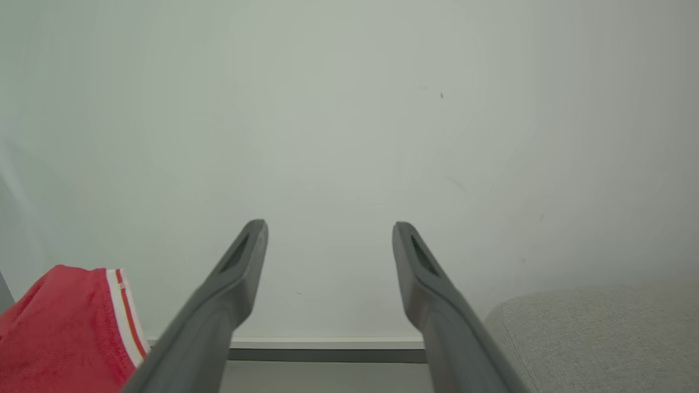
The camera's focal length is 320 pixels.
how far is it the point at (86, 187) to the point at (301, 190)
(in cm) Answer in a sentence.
A straight line from the point at (86, 187) to the point at (301, 190) would be 51.2 centimetres long.
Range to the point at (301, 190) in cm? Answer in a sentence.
Along the camera's viewing axis, the point at (301, 190) is 65.7 centimetres out.
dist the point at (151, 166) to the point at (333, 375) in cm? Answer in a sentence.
distance from the point at (151, 166) to the point at (333, 375) is roughly 63.1 centimetres
